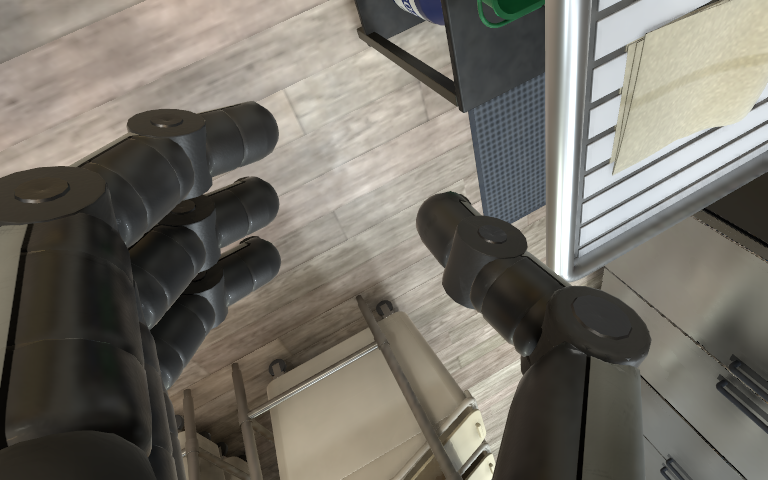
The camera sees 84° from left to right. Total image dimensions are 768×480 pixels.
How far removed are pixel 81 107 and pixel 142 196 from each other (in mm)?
1183

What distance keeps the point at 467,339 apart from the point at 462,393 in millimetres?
928

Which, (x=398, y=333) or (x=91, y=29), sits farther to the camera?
(x=398, y=333)

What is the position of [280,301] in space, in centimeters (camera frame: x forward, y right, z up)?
(164.1, -39.9, -23.7)

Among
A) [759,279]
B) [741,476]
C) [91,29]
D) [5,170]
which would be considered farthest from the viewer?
[741,476]

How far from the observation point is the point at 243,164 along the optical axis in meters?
0.11

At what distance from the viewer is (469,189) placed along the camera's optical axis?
1.69 metres

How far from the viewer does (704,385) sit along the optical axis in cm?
195.4

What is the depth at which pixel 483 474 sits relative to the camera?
1.84 m

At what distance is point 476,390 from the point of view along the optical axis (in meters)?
2.86

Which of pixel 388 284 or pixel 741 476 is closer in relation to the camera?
pixel 388 284

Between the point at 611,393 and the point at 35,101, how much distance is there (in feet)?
4.14

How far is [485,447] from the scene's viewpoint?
1779 mm

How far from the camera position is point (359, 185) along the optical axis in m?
1.47

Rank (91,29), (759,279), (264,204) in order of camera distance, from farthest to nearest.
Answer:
(759,279), (91,29), (264,204)

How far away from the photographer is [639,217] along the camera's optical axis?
543mm

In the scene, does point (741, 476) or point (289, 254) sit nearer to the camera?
point (289, 254)

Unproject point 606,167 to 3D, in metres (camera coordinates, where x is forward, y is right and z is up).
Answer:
(0.452, 0.237, 0.077)

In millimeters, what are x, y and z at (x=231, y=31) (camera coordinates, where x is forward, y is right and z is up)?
(1038, -372, 508)

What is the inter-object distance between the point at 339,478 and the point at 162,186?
1531 mm

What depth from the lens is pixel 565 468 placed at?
0.06 m

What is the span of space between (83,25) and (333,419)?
4.462 feet

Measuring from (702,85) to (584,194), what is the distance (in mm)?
152
